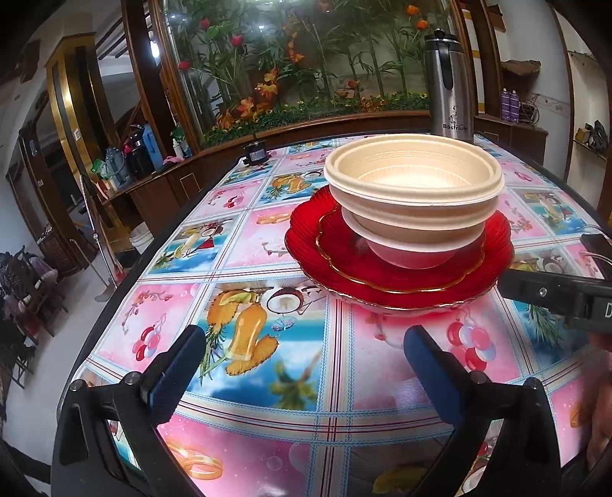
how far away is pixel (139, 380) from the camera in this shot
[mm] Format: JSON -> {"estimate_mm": 59}
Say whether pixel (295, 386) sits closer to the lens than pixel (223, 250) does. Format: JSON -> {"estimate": true}
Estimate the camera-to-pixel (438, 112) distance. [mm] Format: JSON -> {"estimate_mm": 438}
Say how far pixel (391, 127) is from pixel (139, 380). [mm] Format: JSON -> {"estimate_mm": 1406}
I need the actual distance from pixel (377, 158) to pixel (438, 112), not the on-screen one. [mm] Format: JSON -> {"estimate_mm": 436}
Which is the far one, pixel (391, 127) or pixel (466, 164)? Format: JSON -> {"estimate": "pixel (391, 127)"}
